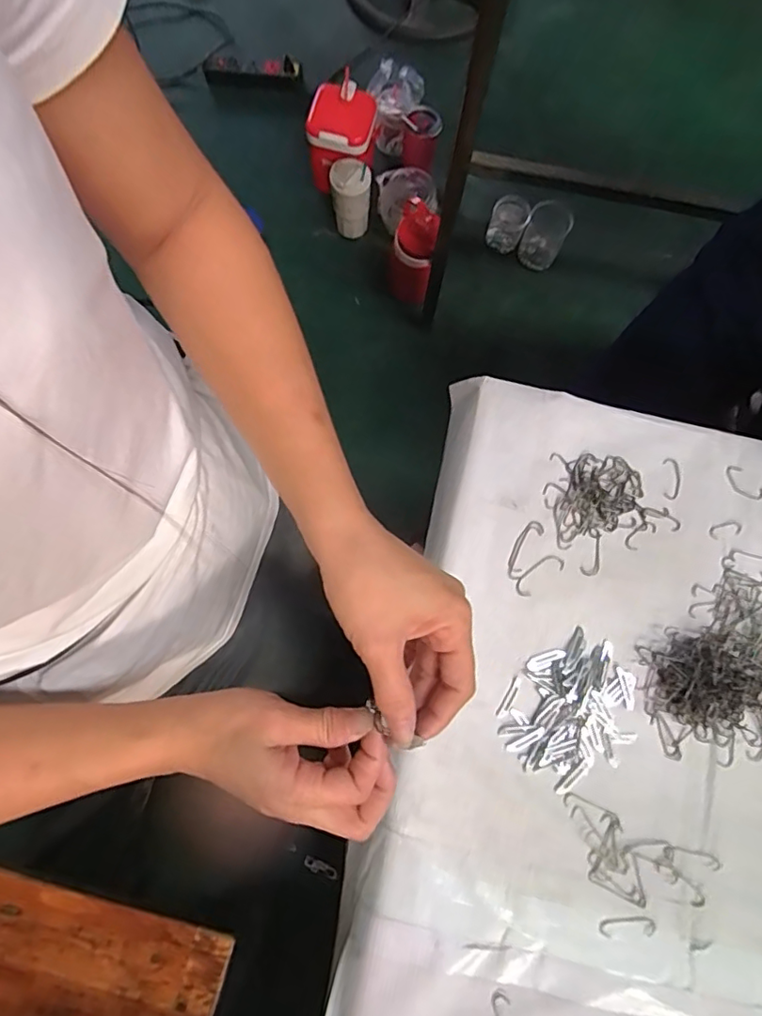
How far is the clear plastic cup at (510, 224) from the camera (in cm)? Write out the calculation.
Endpoints: (517, 195), (497, 253)
Actual span ≈ 15.7 cm
Apparent span = √((517 − 497)² + (253 − 195)²) = 61 px
Focal length ≈ 540 px
Distance = focal length × actual span / apparent span = 540 × 15.7 / 61 = 139.0 cm
